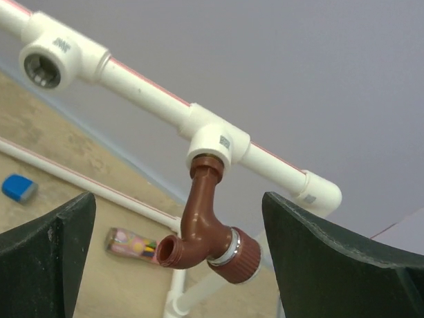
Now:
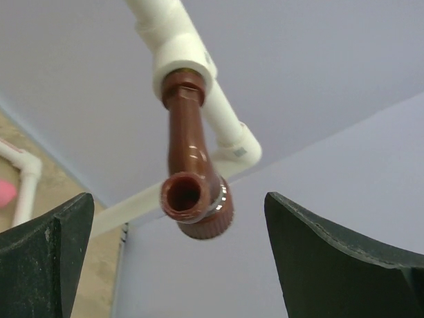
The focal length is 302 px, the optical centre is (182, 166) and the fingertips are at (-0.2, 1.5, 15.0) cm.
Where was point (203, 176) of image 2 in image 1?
[193, 234]
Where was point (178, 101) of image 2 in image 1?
[194, 180]
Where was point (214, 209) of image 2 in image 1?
[231, 256]
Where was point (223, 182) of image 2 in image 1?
[237, 232]
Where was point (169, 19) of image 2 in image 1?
[189, 122]
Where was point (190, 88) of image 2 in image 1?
[206, 168]
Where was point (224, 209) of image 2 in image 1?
[239, 254]
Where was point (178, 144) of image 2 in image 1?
[188, 213]
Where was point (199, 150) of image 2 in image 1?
[200, 215]
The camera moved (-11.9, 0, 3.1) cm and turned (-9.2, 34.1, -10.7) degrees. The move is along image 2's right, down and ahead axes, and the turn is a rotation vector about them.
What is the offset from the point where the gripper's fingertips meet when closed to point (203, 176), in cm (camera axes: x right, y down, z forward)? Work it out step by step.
Match in image 1: (193, 234)
Lens distortion: small
With the camera's turn undone = (193, 234) rotated by (9.2, -34.1, 10.7) degrees = (-15, 173)
Shift in x = -15 - 203 = -218 px
Pixels from centre = -15 - 182 = -197 px
Depth = (focal length × move right - pixels from centre × move ahead) / shift = (302 × (-11.9) - (-197) × 3.1) / (-218) = (-3593.8 - (-610.7)) / (-218) = -2983.1 / (-218) = 13.7 cm
Right of the camera = (x - centre x) × depth / focal length = (203 - 182) × 13.7 / 302 = 1.0 cm
Down from the camera = (y - centre y) × depth / focal length = (176 - 166) × 13.7 / 302 = 0.5 cm
From the fingertips = (right, down, depth) - fingertips = (1.0, 0.5, 13.7) - (-0.2, 1.5, 15.0) = (1.2, -1.0, -1.3) cm
Between the fingers? maybe
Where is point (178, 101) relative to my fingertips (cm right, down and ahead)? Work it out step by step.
Match in image 1: (194, 180)
Lens distortion: small
With the camera's turn undone = (194, 180) rotated by (9.2, -34.1, 10.7) degrees = (-4, 111)
Shift in x = -4 - 178 = -182 px
Pixels from centre = -4 - 182 = -186 px
Depth = (focal length × move right - pixels from centre × move ahead) / shift = (302 × (-11.9) - (-186) × 3.1) / (-182) = (-3593.8 - (-576.6)) / (-182) = -3017.2 / (-182) = 16.6 cm
Right of the camera = (x - centre x) × depth / focal length = (178 - 182) × 16.6 / 302 = -0.2 cm
Down from the camera = (y - centre y) × depth / focal length = (101 - 166) × 16.6 / 302 = -3.6 cm
From the fingertips = (right, down, depth) - fingertips = (-0.2, -3.6, 16.6) - (-0.2, 1.5, 15.0) = (0.0, -5.1, 1.6) cm
Between the fingers? no
